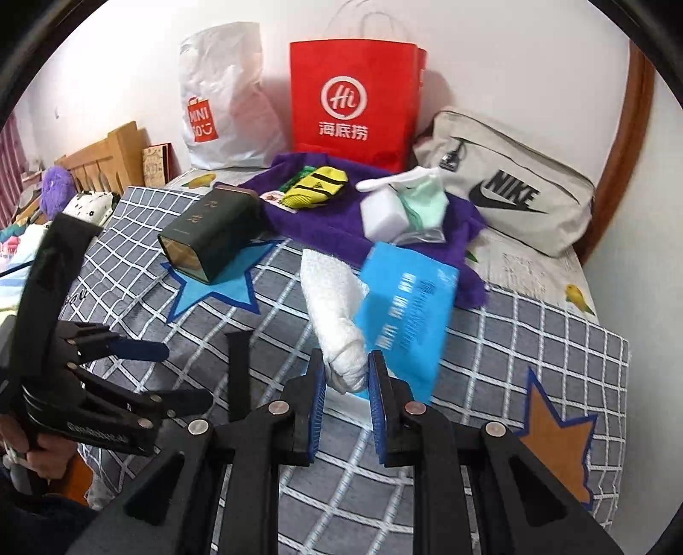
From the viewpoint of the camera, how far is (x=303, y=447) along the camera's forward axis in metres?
0.064

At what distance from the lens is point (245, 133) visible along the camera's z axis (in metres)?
0.417

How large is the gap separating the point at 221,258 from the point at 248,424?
264 millimetres

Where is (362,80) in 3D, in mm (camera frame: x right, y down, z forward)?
(26, -352, 336)

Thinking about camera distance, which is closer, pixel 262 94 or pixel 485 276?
pixel 485 276

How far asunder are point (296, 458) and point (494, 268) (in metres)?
0.360

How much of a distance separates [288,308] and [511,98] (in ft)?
1.906

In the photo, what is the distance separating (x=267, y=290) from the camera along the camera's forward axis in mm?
280

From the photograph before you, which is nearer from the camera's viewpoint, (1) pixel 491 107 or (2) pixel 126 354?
(2) pixel 126 354

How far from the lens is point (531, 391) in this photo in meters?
0.211

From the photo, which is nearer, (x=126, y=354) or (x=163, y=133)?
(x=126, y=354)

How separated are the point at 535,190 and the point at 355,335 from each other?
0.415m

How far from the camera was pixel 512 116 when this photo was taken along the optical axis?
378 millimetres

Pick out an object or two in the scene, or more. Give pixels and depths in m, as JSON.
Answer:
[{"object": "red bag", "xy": [354, 103], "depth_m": 0.372}]

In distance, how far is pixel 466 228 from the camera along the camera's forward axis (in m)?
0.328

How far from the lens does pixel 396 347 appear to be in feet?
0.587

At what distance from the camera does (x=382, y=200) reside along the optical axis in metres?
0.320

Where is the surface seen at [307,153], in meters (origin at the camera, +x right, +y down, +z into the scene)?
(-0.077, -0.273, 0.467)
